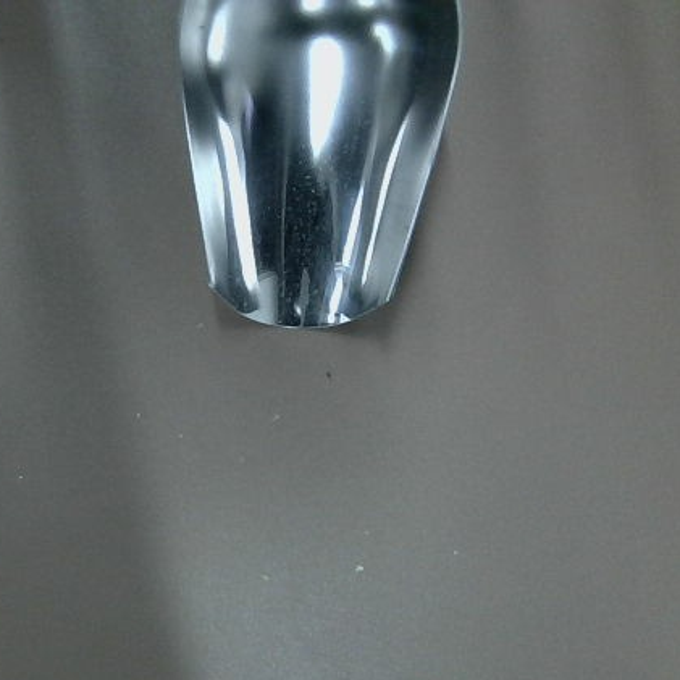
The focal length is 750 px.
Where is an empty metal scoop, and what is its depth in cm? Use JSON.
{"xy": [315, 147], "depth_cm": 27.2}
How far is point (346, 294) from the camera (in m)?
0.287
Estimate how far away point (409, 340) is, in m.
0.299
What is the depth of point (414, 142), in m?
0.271
